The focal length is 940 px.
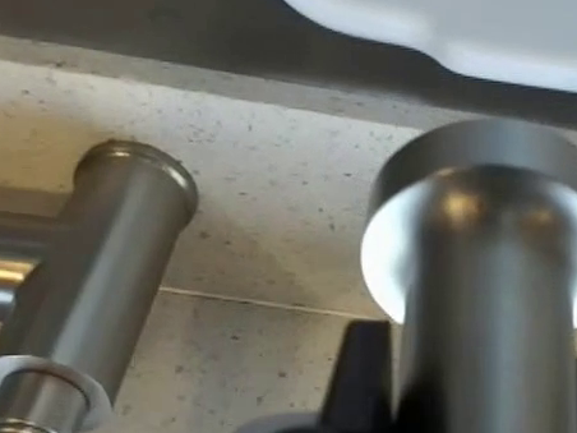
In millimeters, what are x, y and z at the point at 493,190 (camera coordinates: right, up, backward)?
(37, 5, -169)

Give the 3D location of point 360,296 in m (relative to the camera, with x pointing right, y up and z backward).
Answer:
(0.036, -0.040, -0.470)

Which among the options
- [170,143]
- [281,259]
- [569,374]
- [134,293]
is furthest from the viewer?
[281,259]

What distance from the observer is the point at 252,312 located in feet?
1.579

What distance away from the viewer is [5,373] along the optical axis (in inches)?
14.20

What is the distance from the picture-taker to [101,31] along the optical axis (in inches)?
16.81

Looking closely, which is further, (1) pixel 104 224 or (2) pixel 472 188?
(1) pixel 104 224

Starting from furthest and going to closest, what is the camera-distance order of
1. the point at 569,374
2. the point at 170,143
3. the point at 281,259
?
the point at 281,259 → the point at 170,143 → the point at 569,374

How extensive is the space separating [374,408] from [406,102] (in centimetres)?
28.5

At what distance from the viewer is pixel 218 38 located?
427 mm

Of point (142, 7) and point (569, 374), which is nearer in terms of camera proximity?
point (569, 374)

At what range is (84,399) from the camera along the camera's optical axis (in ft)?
1.187

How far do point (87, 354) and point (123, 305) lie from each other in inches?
1.06

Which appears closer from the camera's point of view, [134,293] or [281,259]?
[134,293]

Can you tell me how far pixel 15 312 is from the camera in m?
0.376

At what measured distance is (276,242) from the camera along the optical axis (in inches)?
17.92

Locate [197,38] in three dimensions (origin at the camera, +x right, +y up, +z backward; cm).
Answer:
(-3.8, 7.7, -42.7)

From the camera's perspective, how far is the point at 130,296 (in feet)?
1.263

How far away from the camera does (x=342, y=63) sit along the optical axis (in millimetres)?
416

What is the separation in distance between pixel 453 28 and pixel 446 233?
0.779 feet

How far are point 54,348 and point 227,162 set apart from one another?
0.113 meters

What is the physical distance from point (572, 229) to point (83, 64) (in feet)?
0.934
